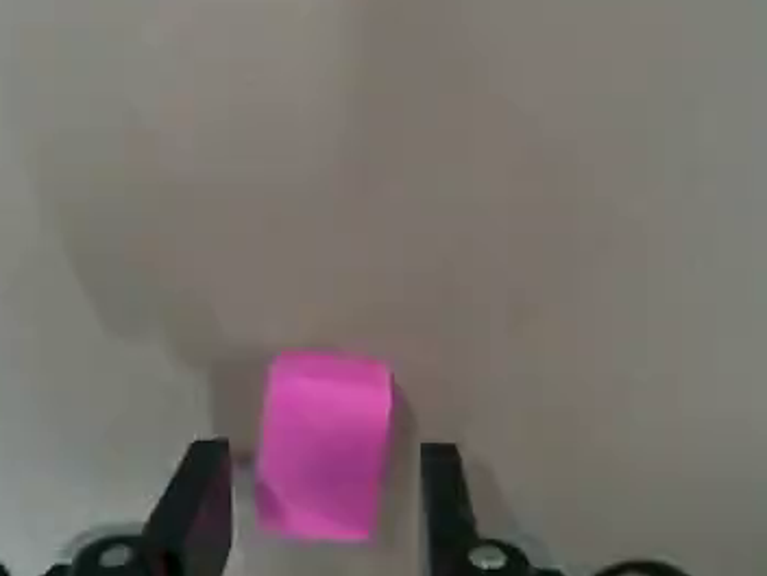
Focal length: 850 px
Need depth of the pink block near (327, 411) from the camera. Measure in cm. 16
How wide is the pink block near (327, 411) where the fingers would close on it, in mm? 24
